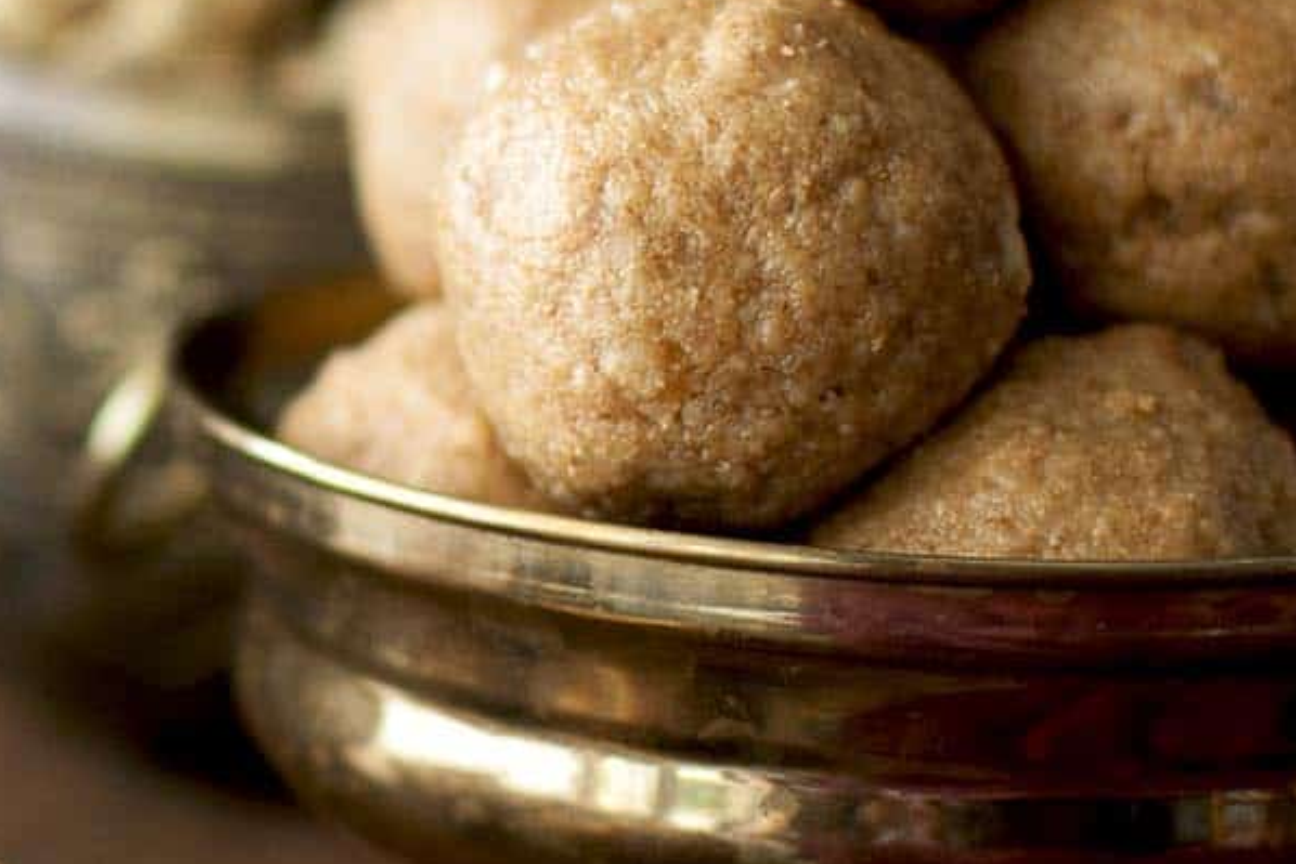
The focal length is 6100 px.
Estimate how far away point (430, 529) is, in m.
0.449
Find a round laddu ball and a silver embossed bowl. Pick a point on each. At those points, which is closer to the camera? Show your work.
Round laddu ball: pixel (722, 252), depth ≈ 43.3 cm
Silver embossed bowl: pixel (42, 347), depth ≈ 58.2 cm
Comparison: 43.3 < 58.2
Closer: round laddu ball
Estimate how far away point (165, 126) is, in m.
0.577
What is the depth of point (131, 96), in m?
0.579
